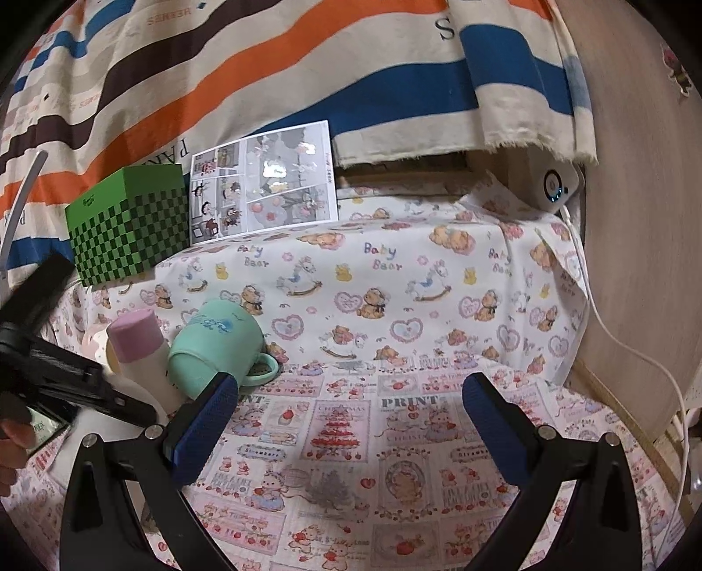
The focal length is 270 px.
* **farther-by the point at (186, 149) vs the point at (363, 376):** 5.8 centimeters
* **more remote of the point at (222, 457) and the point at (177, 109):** the point at (177, 109)
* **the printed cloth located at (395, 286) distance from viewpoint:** 27.0 centimeters
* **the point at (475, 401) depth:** 9.2 centimeters
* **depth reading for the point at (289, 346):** 30.9 centimeters
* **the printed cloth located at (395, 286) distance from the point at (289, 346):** 14.1 centimeters
